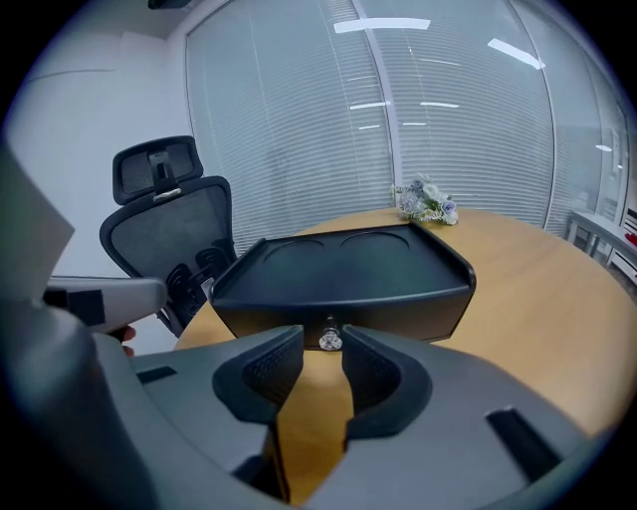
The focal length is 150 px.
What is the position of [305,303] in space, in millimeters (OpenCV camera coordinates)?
(-12, 37, 112)

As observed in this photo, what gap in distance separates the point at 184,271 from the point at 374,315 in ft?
2.25

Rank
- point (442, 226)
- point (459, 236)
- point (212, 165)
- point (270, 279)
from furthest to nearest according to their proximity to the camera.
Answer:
point (212, 165) > point (442, 226) > point (459, 236) > point (270, 279)

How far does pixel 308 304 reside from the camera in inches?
4.36

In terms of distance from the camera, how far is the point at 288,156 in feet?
2.04

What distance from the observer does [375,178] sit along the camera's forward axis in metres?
0.59

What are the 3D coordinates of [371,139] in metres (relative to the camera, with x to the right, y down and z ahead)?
(0.211, -0.471, 0.516)

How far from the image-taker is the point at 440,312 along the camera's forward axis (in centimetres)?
9.7

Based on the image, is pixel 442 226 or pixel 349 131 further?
pixel 349 131

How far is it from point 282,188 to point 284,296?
70.4cm

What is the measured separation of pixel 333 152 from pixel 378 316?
67.5 cm

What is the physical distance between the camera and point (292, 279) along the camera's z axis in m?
0.14

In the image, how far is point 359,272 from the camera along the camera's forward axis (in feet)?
0.43

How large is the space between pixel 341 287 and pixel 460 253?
0.27 metres

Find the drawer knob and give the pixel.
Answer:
(329, 341)

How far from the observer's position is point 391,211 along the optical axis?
1.710 ft

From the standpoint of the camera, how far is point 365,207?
0.66 m

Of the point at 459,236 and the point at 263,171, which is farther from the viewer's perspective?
the point at 263,171
